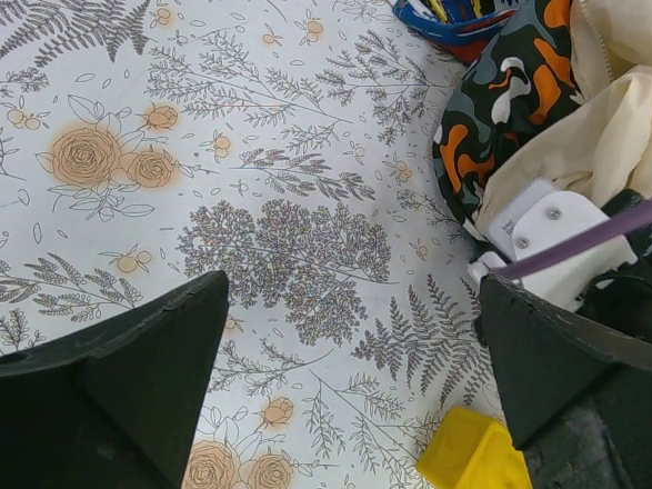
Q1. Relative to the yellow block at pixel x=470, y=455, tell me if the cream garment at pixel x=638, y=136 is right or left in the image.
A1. right

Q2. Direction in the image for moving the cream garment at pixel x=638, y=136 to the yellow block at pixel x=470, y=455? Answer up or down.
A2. down

